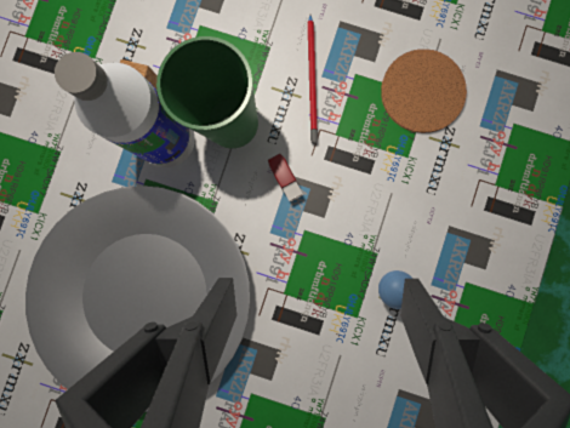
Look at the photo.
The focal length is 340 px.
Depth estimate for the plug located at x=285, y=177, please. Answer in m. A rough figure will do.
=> 0.37 m
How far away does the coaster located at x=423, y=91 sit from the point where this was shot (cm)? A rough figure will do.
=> 38 cm
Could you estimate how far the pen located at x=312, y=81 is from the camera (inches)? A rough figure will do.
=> 15 in
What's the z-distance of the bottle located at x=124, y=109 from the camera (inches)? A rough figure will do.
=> 12 in
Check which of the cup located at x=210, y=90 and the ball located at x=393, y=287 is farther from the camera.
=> The cup
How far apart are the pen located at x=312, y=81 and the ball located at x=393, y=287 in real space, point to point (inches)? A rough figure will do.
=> 10 in
